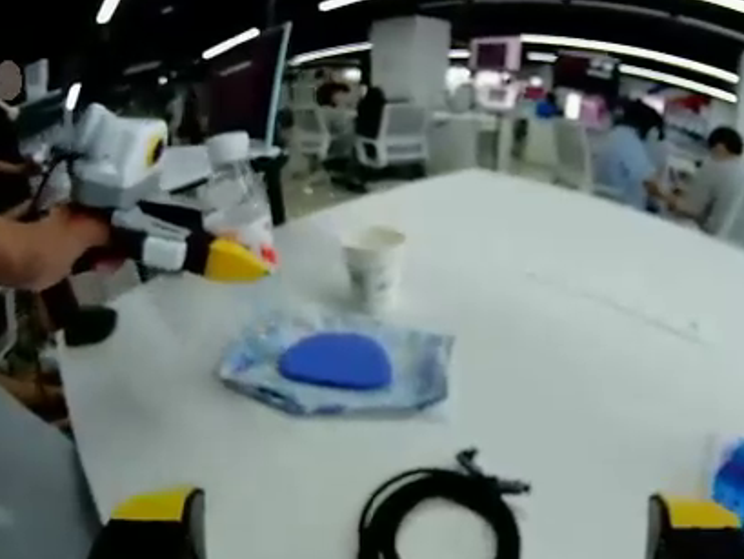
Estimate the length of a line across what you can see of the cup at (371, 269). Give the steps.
Physical span ~ 5.7 cm
Opposite edges: (348, 269), (401, 269)
Span in pixels = 401 - 348 = 53 px
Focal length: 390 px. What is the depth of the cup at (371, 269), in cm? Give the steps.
Distance from the camera = focal length * physical span / span in pixels = 390 * 5.7 / 53 = 41.9 cm
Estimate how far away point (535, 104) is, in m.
4.46
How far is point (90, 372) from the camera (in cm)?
32.9
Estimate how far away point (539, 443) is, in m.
0.29
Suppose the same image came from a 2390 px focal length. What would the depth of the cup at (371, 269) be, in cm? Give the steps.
Distance from the camera = focal length * physical span / span in pixels = 2390 * 5.7 / 53 = 257.0 cm
